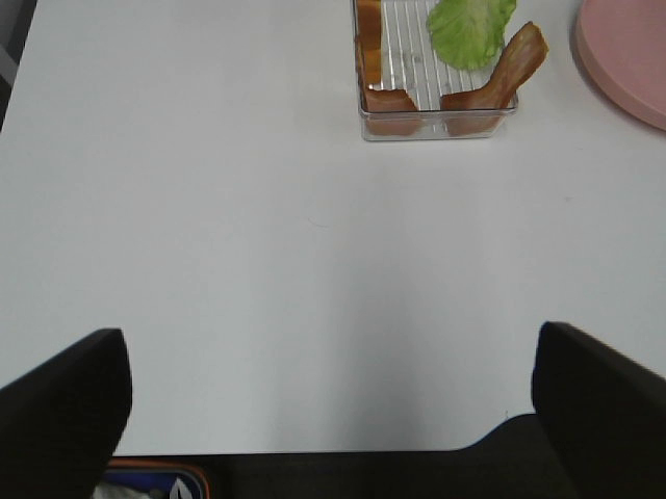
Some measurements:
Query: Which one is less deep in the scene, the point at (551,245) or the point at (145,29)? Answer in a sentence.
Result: That's the point at (551,245).
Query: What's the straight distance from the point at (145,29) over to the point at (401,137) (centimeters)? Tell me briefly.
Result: About 28.0 centimeters apart.
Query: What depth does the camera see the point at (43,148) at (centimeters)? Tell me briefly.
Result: Roughly 46.1 centimeters.
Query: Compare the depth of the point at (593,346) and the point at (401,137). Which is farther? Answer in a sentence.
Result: The more distant is the point at (401,137).
